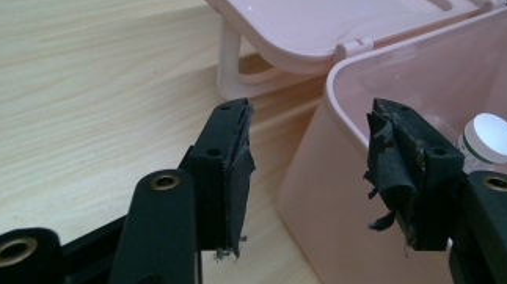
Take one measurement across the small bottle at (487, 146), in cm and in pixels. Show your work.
Physical size ≈ 3.8 cm
Endpoints: (471, 119), (497, 163)
Apparent size = √((497 - 471)² + (163 - 119)²) = 51 px
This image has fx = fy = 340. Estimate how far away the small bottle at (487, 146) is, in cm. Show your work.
Depth = focal length × physical size / apparent size = 340 × 3.8 / 51 = 25.3 cm
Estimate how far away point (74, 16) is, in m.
0.315
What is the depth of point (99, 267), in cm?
6.3
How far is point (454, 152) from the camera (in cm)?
7.6
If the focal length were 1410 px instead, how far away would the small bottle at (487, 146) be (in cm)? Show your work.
Depth = focal length × physical size / apparent size = 1410 × 3.8 / 51 = 105.1 cm
